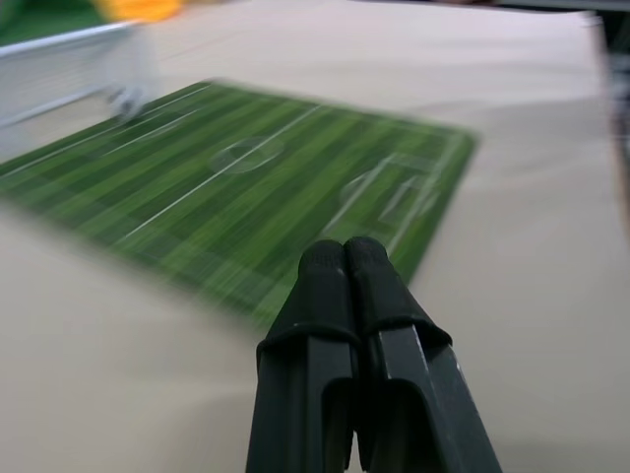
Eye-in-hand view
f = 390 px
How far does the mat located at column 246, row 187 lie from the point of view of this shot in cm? 21 cm.
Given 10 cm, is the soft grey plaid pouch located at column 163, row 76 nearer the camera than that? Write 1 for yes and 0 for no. I don't see the soft grey plaid pouch anywhere in the frame.
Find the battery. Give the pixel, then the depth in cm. The camera can't see the battery from here.
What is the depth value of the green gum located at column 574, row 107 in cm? The camera can't see the green gum from here.
